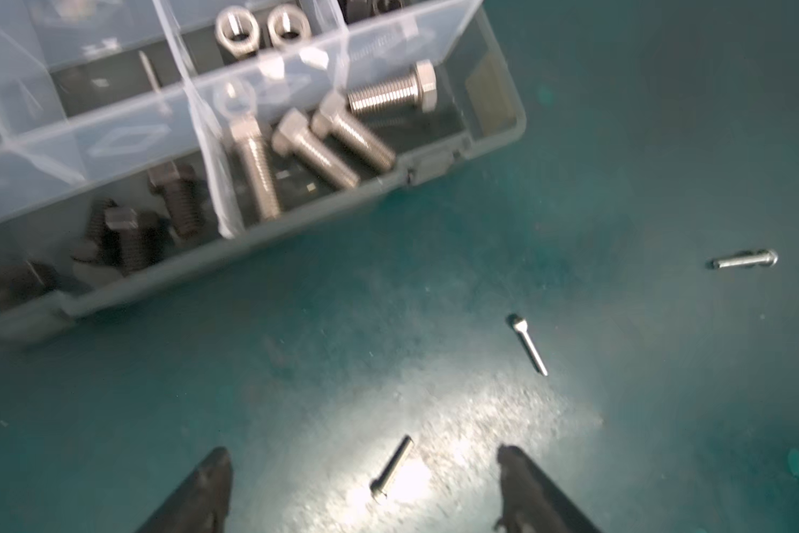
If I wanted my jaws lined up with the thin silver screw at (392, 469), how far would I slide sideways, in m?
Answer: Roughly 0.018 m to the right for the thin silver screw at (392, 469).
If I wanted my jaws lined up with the case at (152, 274), how far would I slide sideways, in m?
Answer: Roughly 0.089 m to the left for the case at (152, 274).
What is the remaining forward travel for the fingers to reach the case at (152, 274), in m?
Answer: 0.077 m ahead.
To point my fingers straight at the case at (152, 274), up or down in my image?
Answer: Move the hand up.
